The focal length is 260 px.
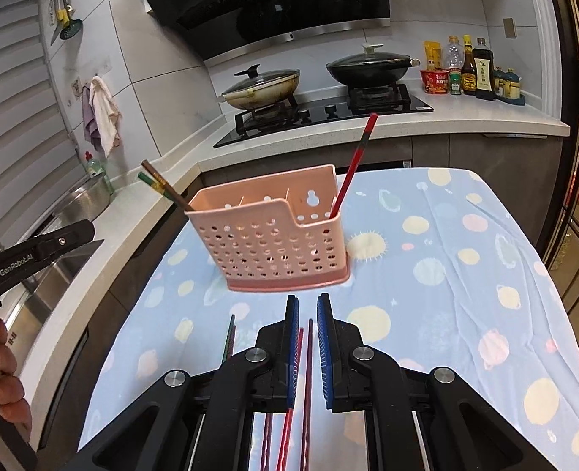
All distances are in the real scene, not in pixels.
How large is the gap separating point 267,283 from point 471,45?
3.909 feet

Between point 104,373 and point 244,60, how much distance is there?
1318mm

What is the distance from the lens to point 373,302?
1.003 ft

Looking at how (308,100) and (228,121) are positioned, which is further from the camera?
(228,121)

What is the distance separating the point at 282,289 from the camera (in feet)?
1.18

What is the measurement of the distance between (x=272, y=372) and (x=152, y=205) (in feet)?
2.17

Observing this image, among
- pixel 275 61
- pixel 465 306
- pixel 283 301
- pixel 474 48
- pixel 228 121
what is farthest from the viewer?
pixel 228 121

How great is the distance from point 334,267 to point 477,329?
198mm

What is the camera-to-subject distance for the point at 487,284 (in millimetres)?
264

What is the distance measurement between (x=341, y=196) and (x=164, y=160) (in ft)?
2.56

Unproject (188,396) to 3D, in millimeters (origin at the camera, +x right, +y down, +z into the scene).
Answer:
(-30, 47, 62)

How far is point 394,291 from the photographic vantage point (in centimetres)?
30.9

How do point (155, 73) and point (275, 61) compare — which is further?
point (275, 61)

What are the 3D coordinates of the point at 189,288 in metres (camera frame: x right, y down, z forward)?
(-0.170, 0.088, 0.416)

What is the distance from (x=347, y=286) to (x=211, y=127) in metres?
1.09

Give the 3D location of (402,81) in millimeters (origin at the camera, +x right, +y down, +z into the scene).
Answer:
(522, -734, 999)

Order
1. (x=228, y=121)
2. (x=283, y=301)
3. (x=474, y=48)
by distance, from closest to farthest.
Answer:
(x=283, y=301) < (x=474, y=48) < (x=228, y=121)

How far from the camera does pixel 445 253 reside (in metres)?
0.33

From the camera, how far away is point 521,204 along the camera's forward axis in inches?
26.73

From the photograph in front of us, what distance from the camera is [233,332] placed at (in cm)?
32.4

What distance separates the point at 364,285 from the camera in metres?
0.33

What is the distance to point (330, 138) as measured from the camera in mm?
693

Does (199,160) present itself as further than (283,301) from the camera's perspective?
Yes
